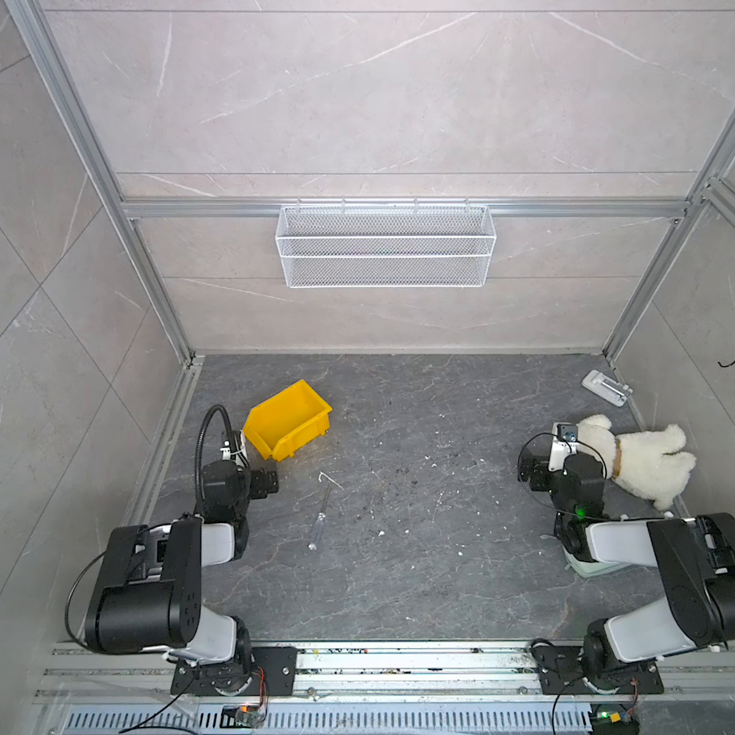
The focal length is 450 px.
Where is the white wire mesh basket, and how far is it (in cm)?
(344, 250), 102.9 cm
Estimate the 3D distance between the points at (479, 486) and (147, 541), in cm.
67.1
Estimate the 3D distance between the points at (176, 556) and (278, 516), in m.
0.465
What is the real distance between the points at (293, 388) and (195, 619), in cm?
63.0
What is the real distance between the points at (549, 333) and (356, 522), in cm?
74.3
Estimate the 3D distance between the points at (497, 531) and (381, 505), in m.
0.245
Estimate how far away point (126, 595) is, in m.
0.451
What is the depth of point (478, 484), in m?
0.979
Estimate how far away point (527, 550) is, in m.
0.889
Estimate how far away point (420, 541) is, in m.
0.896
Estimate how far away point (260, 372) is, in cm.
119.6
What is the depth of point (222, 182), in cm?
91.1
